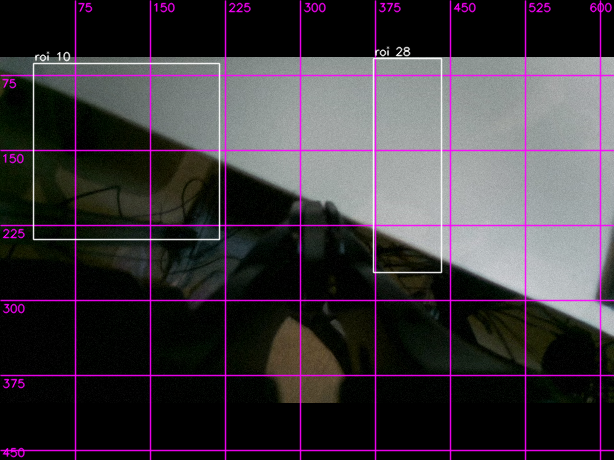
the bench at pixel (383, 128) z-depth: 0.189m
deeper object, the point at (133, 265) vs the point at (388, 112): the point at (133, 265)
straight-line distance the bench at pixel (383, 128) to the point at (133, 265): 0.978m
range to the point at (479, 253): 0.180m
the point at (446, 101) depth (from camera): 0.189m
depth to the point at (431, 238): 0.182m
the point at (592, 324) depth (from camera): 0.174m
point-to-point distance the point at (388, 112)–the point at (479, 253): 0.119m
